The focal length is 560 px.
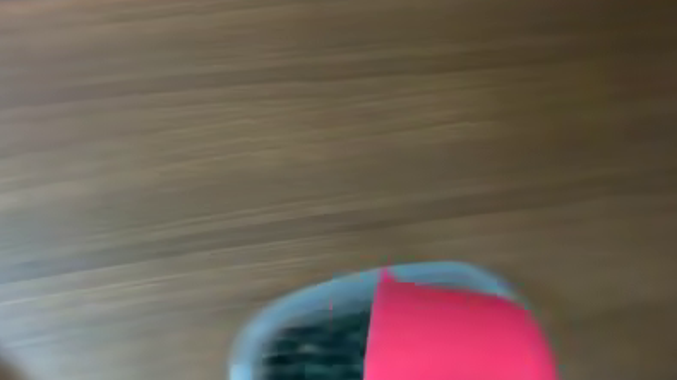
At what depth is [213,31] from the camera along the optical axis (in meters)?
0.448

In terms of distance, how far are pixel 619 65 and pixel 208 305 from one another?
0.369 meters

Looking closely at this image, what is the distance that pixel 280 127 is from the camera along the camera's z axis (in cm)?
42.0

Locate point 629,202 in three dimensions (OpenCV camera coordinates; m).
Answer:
(0.217, 0.010, 0.405)

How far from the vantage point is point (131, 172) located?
15.87 inches

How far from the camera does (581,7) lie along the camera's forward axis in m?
0.468

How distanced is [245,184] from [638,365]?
29.9 centimetres

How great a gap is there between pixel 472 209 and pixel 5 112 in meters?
0.348

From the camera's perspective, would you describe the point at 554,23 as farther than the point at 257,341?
Yes

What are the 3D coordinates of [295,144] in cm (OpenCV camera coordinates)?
(-3.1, -3.3, 41.5)

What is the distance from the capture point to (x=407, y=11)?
46.1cm

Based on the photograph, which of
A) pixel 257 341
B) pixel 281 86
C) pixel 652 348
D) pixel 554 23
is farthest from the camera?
pixel 554 23

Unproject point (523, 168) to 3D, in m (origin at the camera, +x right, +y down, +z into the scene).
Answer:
(0.139, -0.016, 0.413)

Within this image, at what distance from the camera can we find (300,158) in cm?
41.1

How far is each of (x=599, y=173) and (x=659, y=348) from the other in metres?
0.132

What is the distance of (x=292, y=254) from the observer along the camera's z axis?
1.260 ft

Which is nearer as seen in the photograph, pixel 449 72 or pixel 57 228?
pixel 57 228

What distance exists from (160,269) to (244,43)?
187mm

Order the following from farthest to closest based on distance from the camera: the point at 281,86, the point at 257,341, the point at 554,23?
the point at 554,23
the point at 281,86
the point at 257,341

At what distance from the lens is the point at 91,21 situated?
0.448 m

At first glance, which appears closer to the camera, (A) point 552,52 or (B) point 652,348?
(B) point 652,348

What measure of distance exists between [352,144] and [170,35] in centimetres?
16.8

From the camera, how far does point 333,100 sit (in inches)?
16.88
